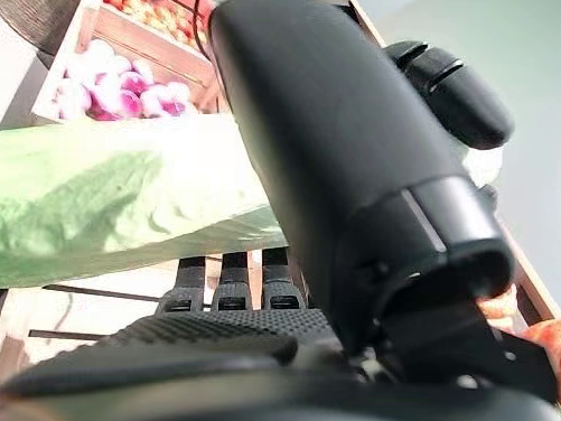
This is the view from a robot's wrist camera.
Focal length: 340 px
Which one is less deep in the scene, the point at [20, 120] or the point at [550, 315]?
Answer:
the point at [550, 315]
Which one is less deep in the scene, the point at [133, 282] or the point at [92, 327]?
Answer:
the point at [92, 327]
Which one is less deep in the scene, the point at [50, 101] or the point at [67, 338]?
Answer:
the point at [67, 338]
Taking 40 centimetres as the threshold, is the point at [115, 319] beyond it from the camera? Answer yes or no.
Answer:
yes
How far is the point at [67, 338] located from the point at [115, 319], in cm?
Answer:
about 7.2 centimetres
